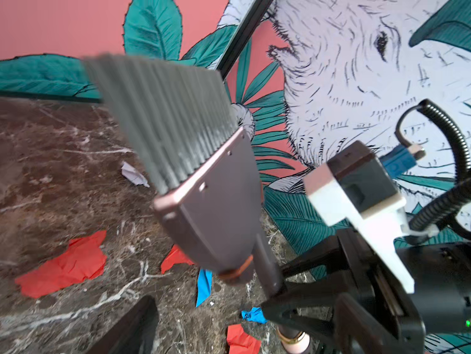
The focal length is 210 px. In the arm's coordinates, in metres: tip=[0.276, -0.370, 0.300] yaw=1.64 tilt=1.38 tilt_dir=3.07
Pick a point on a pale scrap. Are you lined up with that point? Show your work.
Pale scrap: pixel (134, 174)
Where the gripper would land if lowered vertically: below the image
Error right in the image ≈ -0.074 m
Error up in the image ≈ 0.304 m
Image right, in the arm's axes = (cos(yaw), sin(yaw)) = (cos(1.64), sin(1.64)) = (-0.069, 0.998)
Image up, in the arm's axes = (-sin(yaw), cos(yaw)) = (-0.998, -0.069)
Move = error right × image right + error up × image up = -0.074 × (-0.069, 0.998) + 0.304 × (-0.998, -0.069) = (-0.298, -0.095) m
New position = tip + move = (0.276, -0.370) + (-0.298, -0.095) = (-0.022, -0.465) m
Distance to move = √((-0.298)² + (-0.095)²) = 0.313 m
Lined up (within 0.02 m)? 0.313 ≥ 0.02, so no
